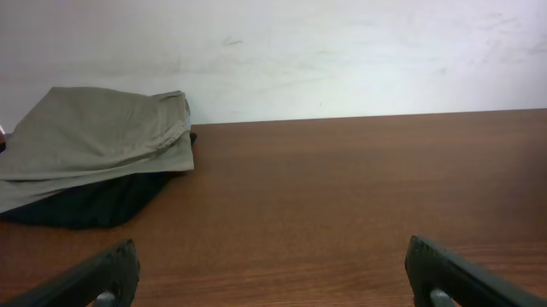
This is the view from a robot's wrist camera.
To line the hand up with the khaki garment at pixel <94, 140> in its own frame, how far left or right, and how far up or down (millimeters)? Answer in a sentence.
It's 284 millimeters left and 100 millimeters down in the gripper's frame.

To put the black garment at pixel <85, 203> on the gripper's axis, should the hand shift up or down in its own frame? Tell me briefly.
Move down.

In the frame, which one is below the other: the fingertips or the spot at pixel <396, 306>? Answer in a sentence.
In the frame, the spot at pixel <396, 306> is below the fingertips.

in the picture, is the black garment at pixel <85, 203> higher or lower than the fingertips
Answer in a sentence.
In the picture, the black garment at pixel <85, 203> appears higher than the fingertips.

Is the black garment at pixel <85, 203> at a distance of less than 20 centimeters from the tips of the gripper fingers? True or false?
false

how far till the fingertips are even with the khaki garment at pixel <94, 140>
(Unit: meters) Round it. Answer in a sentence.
Counting only the direction the gripper points, the khaki garment at pixel <94, 140> is ahead of the jaw tips by 0.33 meters.

